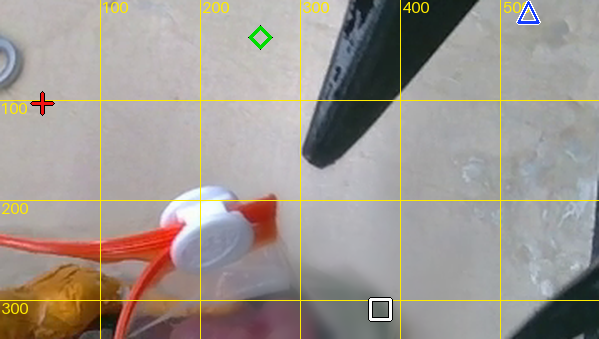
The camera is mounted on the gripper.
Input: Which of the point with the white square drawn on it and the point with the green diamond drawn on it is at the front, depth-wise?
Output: the point with the white square drawn on it
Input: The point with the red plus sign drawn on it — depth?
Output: 15.9 inches
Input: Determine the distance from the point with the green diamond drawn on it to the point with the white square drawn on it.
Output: 6.2 inches
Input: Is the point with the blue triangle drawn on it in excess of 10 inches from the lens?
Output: yes
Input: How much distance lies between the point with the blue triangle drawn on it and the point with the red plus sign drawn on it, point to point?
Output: 10.2 inches
